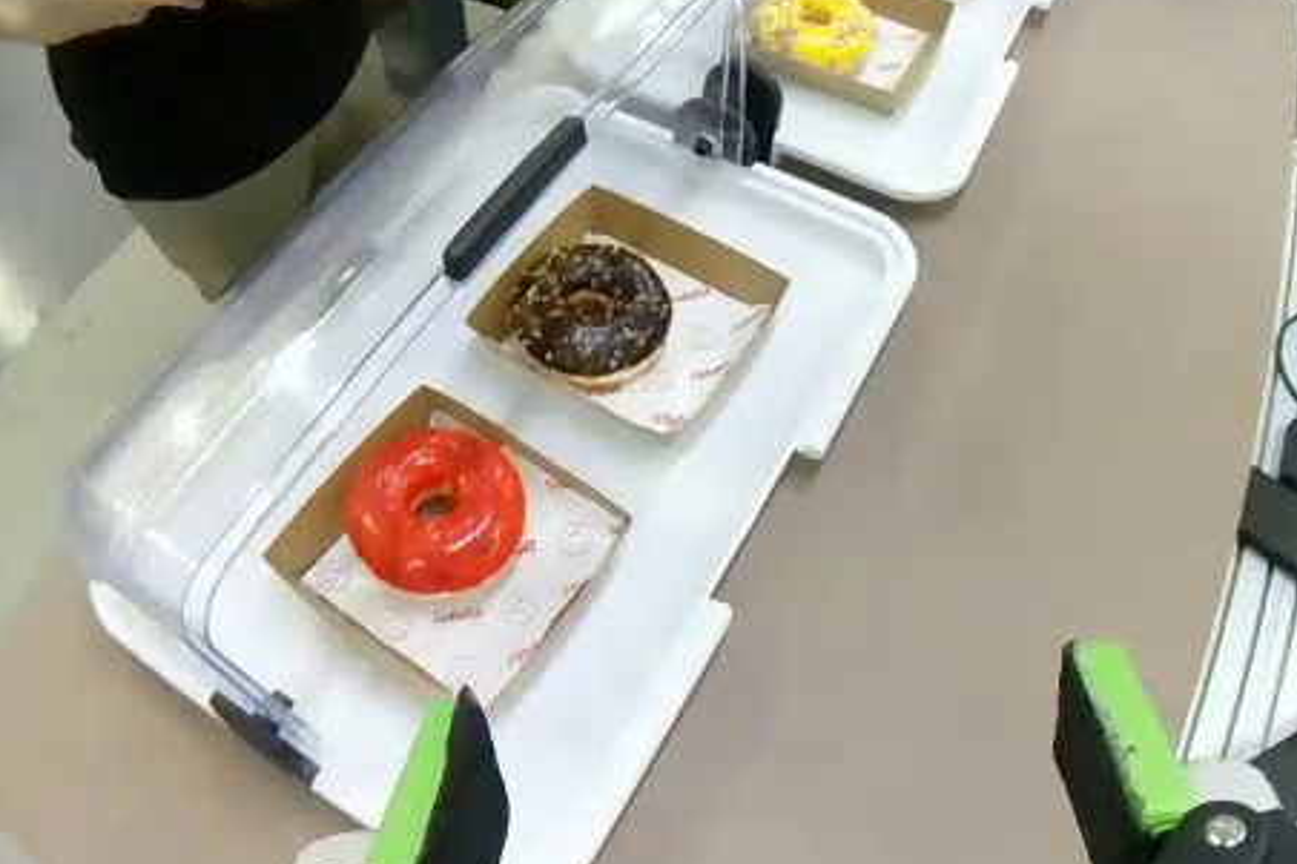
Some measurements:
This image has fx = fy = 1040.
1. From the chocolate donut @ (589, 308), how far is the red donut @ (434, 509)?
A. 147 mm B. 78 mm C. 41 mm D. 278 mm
A. 147 mm
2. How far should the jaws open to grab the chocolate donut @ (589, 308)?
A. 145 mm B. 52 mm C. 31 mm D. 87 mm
D. 87 mm
